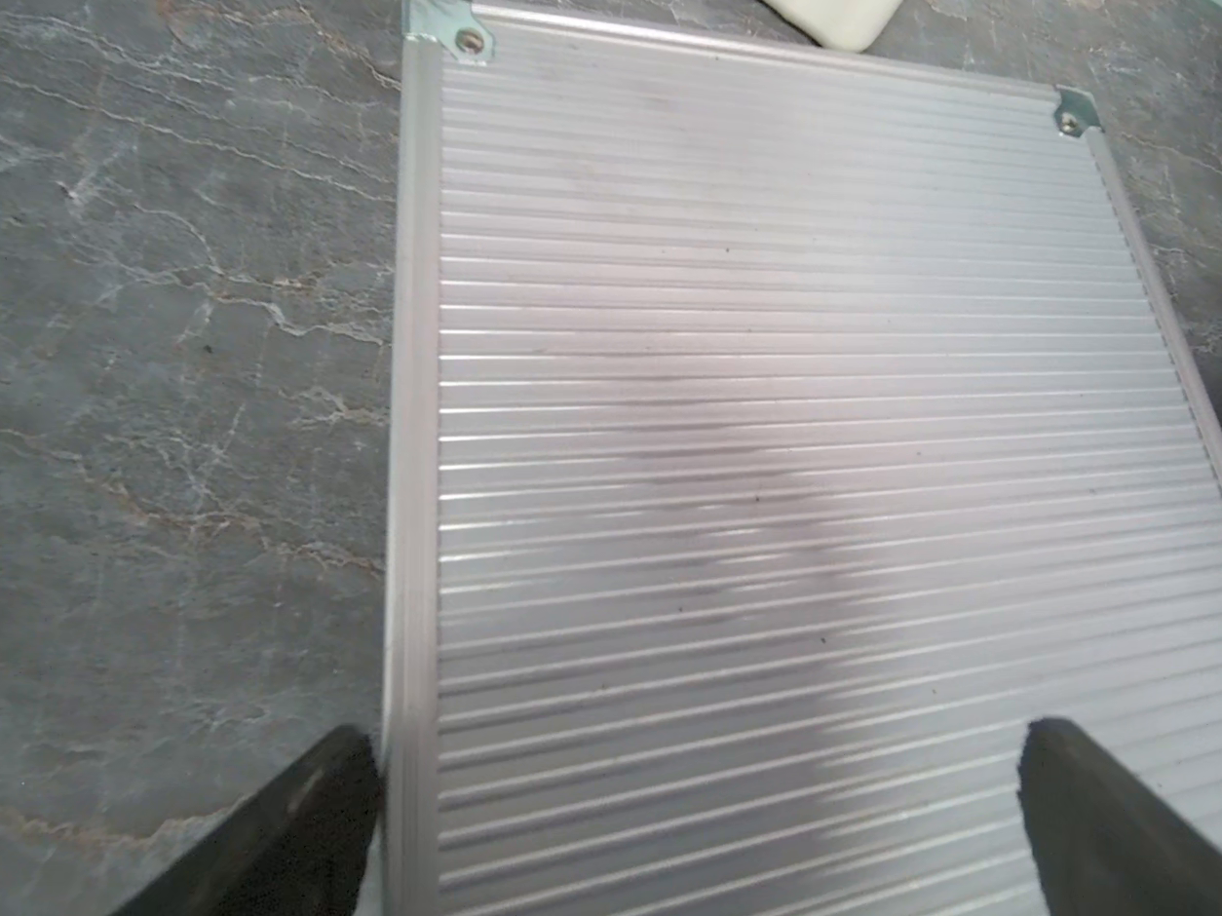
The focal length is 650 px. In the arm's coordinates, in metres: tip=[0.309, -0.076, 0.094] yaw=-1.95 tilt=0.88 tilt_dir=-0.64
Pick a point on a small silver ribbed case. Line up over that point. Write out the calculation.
Small silver ribbed case: pixel (763, 433)
Spot straight below the gripper: (598, 720)
Error right in the image ≈ 0.026 m
Error up in the image ≈ 0.060 m
Image right, in the arm's axes = (cos(yaw), sin(yaw)) = (cos(-1.95), sin(-1.95)) = (-0.370, -0.929)
Image up, in the arm's axes = (-sin(yaw), cos(yaw)) = (0.929, -0.370)
Move = error right · image right + error up · image up = 0.026 · (-0.370, -0.929) + 0.060 · (0.929, -0.370) = (0.046, -0.046) m
Target = tip + move = (0.309, -0.076) + (0.046, -0.046) = (0.355, -0.122) m
Length of the move = √(0.046² + (-0.046)²) = 0.065 m
Lined up to begin with (within 0.02 m)? 0.065 ≥ 0.02, so no
